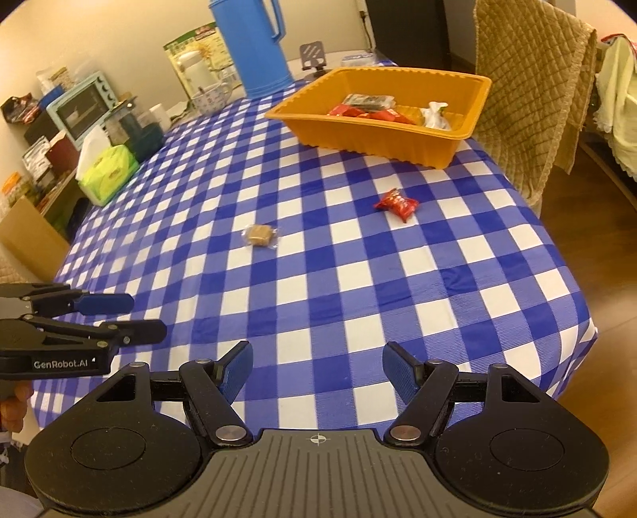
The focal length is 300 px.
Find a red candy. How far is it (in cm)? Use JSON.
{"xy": [392, 202], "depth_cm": 27.5}
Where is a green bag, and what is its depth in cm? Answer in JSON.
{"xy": [114, 168], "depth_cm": 53.1}
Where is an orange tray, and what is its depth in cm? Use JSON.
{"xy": [414, 87], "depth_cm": 38.7}
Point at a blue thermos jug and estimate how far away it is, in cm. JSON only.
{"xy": [251, 38], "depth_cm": 51.4}
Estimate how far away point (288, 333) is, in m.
0.24
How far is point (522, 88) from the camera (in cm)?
54.6
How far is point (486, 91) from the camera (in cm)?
28.6
